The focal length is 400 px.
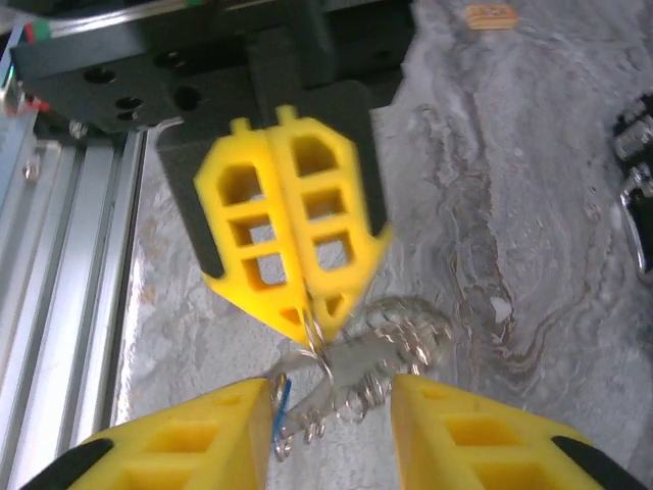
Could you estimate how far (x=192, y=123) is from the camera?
0.098m

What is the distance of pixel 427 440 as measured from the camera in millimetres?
63

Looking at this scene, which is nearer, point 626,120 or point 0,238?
point 0,238

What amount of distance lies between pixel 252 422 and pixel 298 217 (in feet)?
0.156

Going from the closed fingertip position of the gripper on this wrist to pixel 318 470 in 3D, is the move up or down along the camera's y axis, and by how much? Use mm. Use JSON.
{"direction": "down", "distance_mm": 110}

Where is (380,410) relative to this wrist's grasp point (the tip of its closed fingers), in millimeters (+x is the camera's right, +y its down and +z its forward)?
(36, 81, 185)

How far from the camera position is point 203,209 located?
0.098 meters

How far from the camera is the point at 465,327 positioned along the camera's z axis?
31.6 cm

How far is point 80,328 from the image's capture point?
27.2cm

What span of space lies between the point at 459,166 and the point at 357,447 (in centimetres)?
26.9

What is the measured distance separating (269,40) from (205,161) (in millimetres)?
32

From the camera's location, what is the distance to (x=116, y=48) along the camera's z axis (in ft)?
0.293

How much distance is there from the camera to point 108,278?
11.45 inches

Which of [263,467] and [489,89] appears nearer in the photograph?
[263,467]

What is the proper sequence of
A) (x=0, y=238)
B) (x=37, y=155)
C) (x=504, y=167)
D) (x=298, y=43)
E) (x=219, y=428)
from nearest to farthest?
(x=219, y=428), (x=298, y=43), (x=0, y=238), (x=37, y=155), (x=504, y=167)

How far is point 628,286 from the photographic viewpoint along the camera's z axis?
35.7 cm

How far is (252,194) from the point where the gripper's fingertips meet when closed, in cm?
5.7

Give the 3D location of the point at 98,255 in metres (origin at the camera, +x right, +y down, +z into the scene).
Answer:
(-0.172, 0.008, 0.297)

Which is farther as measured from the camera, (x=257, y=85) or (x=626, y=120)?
(x=626, y=120)

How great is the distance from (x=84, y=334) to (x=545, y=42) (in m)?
0.599

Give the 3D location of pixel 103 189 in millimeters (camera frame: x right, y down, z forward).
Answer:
(-182, -46, 321)

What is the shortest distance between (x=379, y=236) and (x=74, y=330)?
25.7 centimetres

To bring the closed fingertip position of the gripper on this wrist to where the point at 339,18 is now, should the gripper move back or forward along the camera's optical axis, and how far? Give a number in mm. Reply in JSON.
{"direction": "forward", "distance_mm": 18}

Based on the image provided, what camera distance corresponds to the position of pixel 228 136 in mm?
96

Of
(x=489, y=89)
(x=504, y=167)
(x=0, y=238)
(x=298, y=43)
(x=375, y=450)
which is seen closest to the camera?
(x=298, y=43)

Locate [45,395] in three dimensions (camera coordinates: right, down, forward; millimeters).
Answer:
(-180, 96, 251)

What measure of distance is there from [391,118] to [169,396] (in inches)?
12.53
